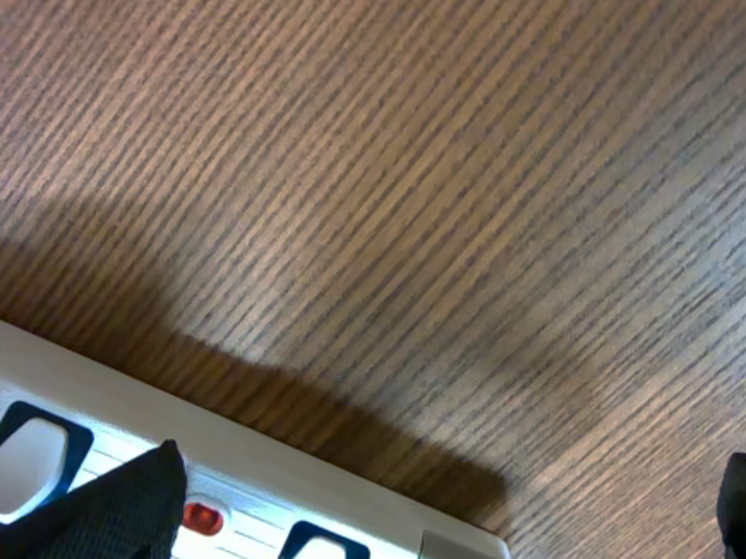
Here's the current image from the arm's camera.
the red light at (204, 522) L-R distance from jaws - left by 44 mm
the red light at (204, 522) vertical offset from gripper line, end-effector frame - down by 10 mm
